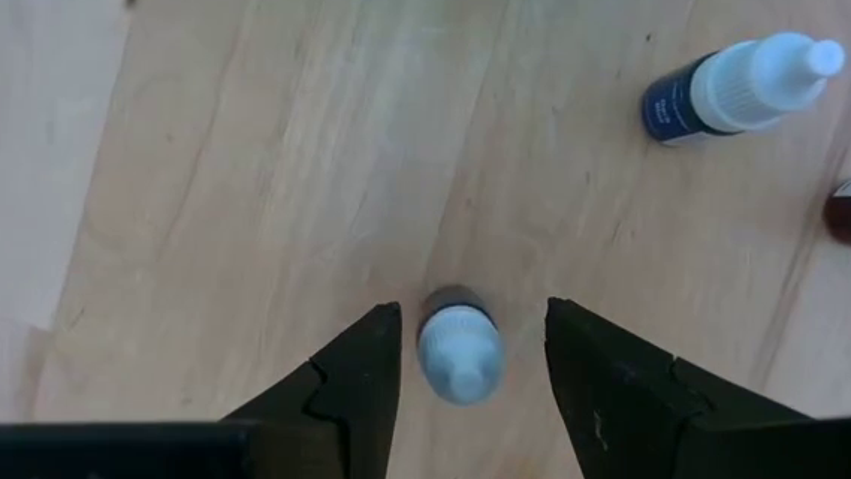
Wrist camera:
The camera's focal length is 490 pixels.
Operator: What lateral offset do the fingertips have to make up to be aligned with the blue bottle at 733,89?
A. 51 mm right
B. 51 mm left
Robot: A.
